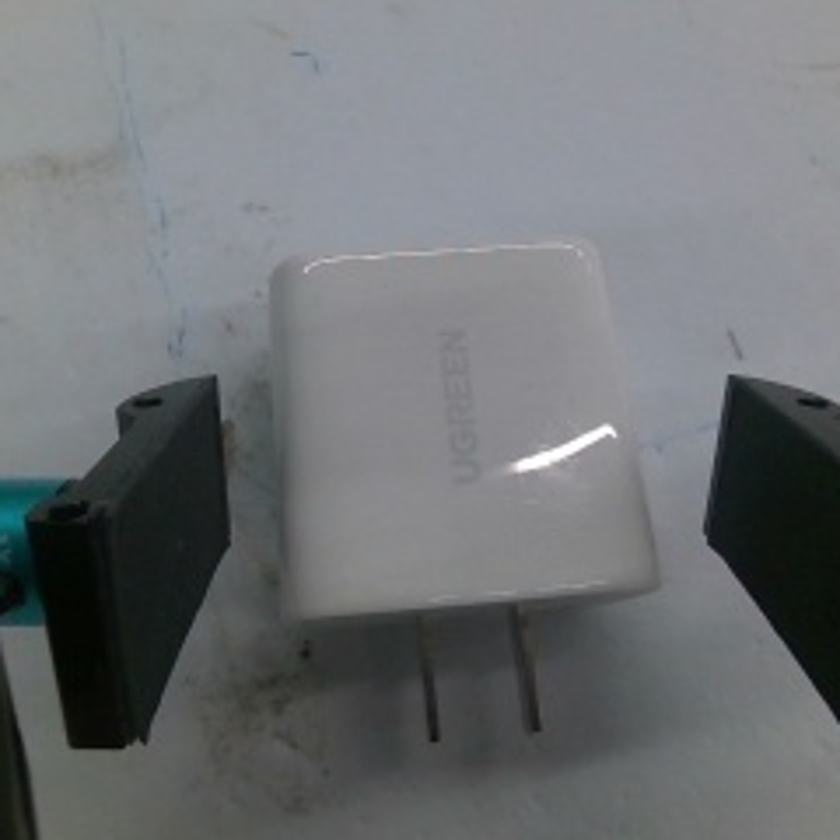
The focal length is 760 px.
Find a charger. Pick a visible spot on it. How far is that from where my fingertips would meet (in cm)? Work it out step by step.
Where the fingertips would meet: at (467, 470), depth ≈ 11.4 cm
Charger: at (460, 488), depth ≈ 9.2 cm
Forward = object depth - fingertip depth = 9.2 - 11.4 = -2.2 cm
Right of the fingertips ≈ -0.3 cm
Down from the fingertips ≈ 0.1 cm
Straight-line distance = √(forward² + right² + down²) = √((-2.2)² + (-0.3)² + 0.1²) = 2.2 cm
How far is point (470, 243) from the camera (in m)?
0.136
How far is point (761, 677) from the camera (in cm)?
11.4
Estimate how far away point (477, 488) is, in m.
0.092
